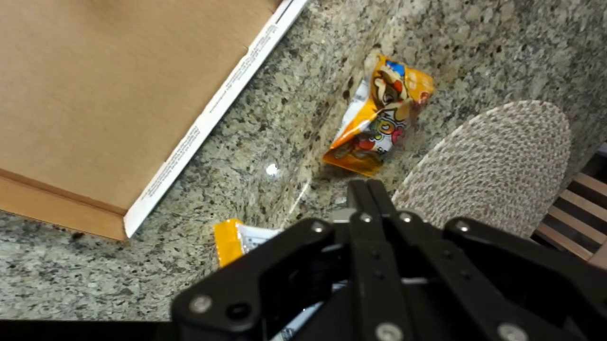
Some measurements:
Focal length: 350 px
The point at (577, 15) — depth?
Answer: 39.5 centimetres.
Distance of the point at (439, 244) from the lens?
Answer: 10.4 centimetres.
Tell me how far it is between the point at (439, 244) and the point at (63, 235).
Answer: 40.6 centimetres.
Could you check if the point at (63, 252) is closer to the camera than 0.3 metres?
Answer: No.
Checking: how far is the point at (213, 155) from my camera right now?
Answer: 40.5 centimetres.
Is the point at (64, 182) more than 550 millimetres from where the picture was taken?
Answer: No.
